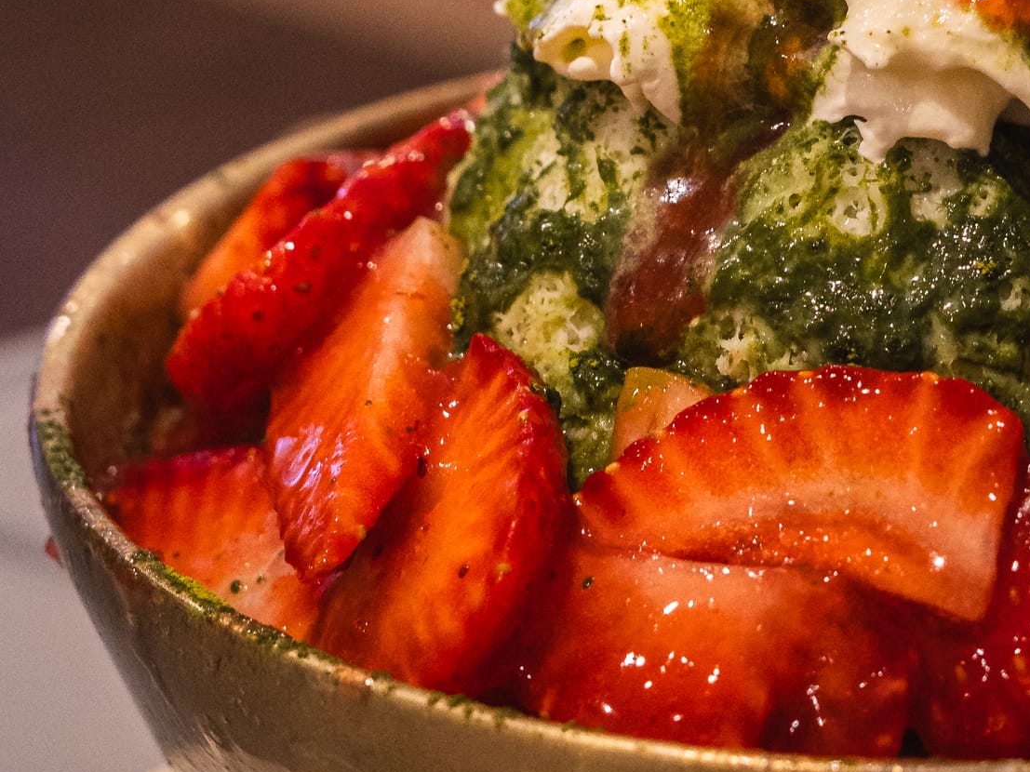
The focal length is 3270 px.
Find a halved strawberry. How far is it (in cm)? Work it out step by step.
Location: (829, 484)
Endpoints: (587, 484), (1015, 484)
Apparent size = 1015 - 587 = 428 px
Real size ~ 4.0 cm
Distance from the camera = focal length * real size / apparent size = 3270 * 4.0 / 428 = 30.6 cm
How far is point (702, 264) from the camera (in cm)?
33.8
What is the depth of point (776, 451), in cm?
30.4
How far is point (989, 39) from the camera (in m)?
0.329
